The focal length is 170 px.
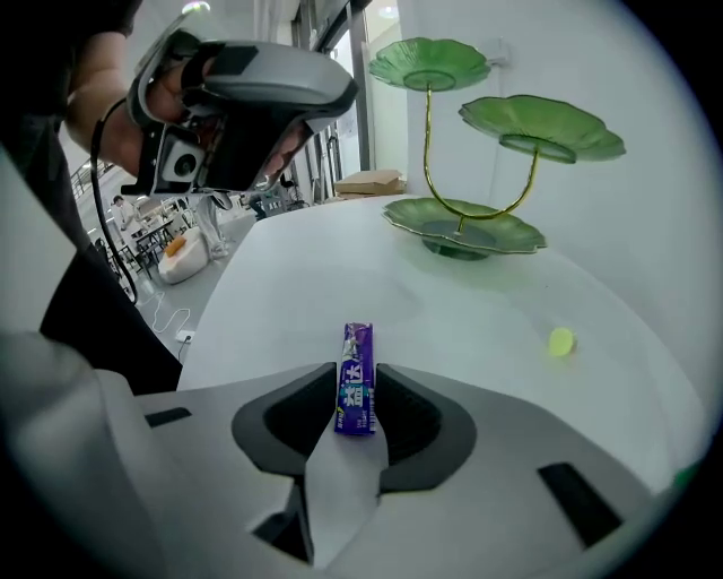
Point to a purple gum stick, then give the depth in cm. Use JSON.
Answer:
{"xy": [356, 380], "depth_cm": 10.4}

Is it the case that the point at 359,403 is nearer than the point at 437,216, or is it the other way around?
the point at 359,403

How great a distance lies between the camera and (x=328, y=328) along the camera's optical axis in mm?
148

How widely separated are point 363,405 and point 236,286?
0.734ft

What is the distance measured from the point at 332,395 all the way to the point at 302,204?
4.232m

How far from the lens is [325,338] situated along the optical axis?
0.458ft

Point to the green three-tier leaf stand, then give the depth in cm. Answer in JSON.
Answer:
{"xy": [464, 232], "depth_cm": 25.0}

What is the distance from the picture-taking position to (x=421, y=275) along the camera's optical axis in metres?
0.197

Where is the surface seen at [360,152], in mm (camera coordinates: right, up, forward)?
(27, 1234, 1358)

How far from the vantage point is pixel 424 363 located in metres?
0.114

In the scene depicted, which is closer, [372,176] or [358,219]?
[358,219]

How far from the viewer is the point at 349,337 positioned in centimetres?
12.6

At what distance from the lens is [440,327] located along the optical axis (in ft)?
0.451

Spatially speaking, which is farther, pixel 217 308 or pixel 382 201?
pixel 382 201

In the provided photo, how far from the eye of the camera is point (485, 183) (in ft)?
1.344

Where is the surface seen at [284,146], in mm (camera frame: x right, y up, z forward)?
(-50, 93, 91)

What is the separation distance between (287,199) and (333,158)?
2.123 meters

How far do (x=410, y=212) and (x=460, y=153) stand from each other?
40.6 centimetres

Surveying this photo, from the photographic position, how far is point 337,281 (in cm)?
20.1
